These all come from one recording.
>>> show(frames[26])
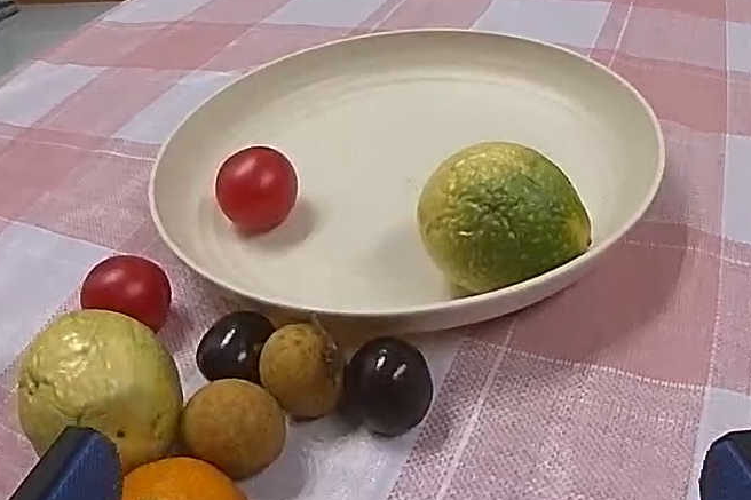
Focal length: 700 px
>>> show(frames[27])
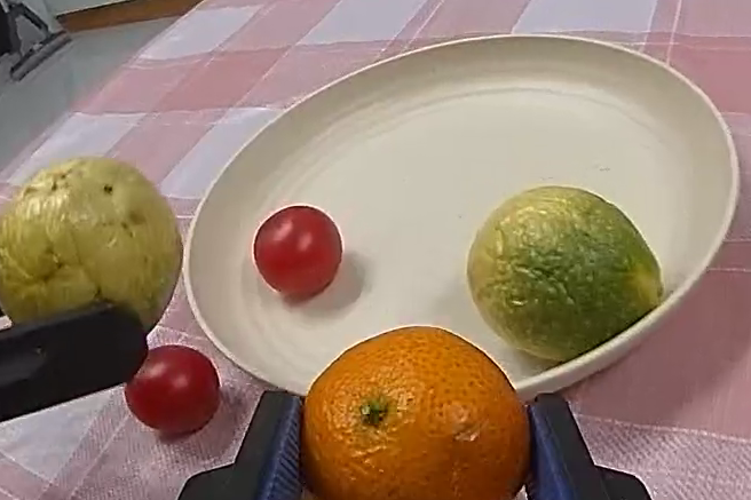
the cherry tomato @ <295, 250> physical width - 31 mm
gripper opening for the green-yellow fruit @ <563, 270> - 47 mm
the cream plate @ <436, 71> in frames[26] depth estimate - 341 mm
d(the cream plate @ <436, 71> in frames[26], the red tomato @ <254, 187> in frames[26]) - 130 mm
